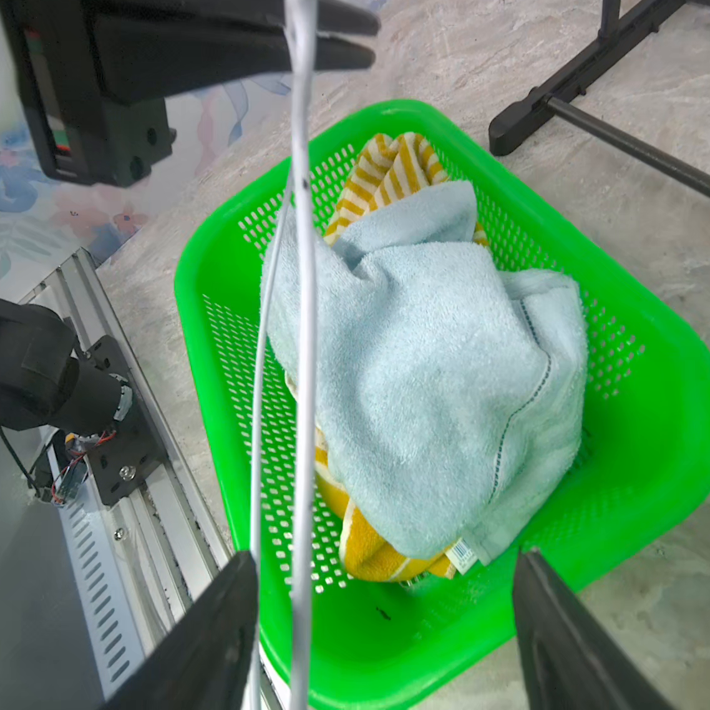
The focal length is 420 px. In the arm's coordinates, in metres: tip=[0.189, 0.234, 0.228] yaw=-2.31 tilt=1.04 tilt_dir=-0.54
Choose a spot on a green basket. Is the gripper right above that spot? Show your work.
Green basket: at (630, 508)
Spot straight below the gripper: (480, 595)
Offset right in the picture ≈ 0.072 m
Offset up in the picture ≈ 0.033 m
Picture right, in the arm's axes = (cos(yaw), sin(yaw)) = (cos(-2.31), sin(-2.31)) = (-0.674, -0.739)
Picture up, in the arm's axes = (-sin(yaw), cos(yaw)) = (0.739, -0.674)
Move = offset right × picture right + offset up × picture up = 0.072 × (-0.674, -0.739) + 0.033 × (0.739, -0.674) = (-0.024, -0.075) m
Target = tip + move = (0.189, 0.234) + (-0.024, -0.075) = (0.165, 0.159) m
Length of the move = √((-0.024)² + (-0.075)²) = 0.079 m
Lined up (within 0.02 m)? 0.079 ≥ 0.02, so no
